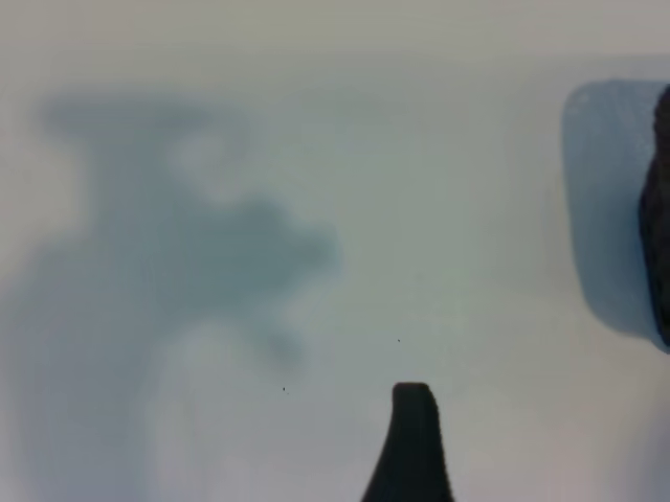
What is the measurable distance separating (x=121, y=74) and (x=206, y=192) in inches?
4.72

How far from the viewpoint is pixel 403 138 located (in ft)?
1.424

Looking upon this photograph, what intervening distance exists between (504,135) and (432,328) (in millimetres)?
168

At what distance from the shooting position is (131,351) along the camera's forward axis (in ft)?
1.264

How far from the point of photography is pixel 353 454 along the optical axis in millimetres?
378

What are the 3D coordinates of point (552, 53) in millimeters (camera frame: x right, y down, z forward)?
(178, -155, 461)

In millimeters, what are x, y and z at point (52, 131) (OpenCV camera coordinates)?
(-222, -81, 418)

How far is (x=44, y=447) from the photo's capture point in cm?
36.8

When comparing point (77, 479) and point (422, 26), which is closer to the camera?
point (77, 479)

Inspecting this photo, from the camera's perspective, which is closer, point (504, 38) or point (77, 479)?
point (77, 479)

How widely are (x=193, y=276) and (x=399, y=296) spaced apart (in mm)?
154

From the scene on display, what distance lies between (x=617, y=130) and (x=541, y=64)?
8.2cm

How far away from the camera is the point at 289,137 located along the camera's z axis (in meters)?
0.428

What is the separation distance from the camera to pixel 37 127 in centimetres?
41.8

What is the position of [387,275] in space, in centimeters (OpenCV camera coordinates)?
(3.5, 2.9, 40.8)

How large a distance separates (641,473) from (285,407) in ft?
0.840

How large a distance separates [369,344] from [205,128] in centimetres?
21.0

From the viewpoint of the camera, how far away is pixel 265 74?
44.0cm

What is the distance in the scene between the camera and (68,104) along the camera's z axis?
42.4 centimetres

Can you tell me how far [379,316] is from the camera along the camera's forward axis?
401 millimetres
